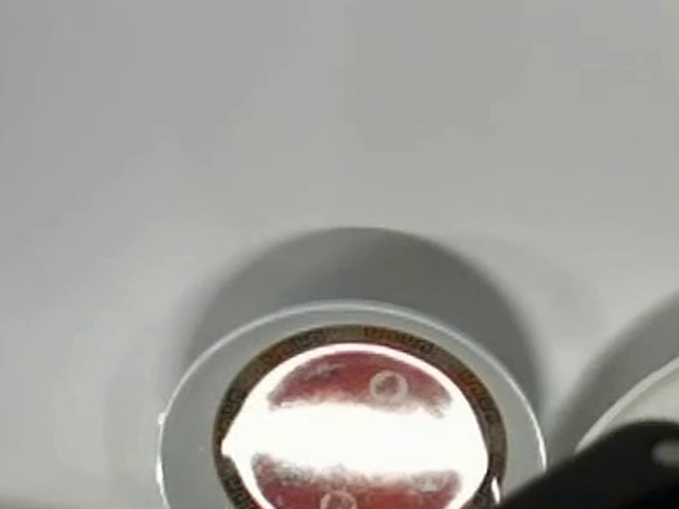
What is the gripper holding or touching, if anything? It isn't clear, as the black part at the lower right overlaps the edges of the pale round objects in view, but no grip or contact can be made out.
How far from the camera would you say the red patterned disc seen at (354,455) is (mm)? The red patterned disc seen at (354,455) has a depth from the camera of 301 mm.
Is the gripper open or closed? It can't be told from this photo, since only one black part that may belong to the gripper is in view.
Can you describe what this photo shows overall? A round, pale dish-like object with a dark patterned ring and a shiny red center sits on a plain light grey surface, with a bright white glare across the red part. Part of another pale, curved object is visible at the right edge. A black part, probably the gripper, reaches in at the lower right.
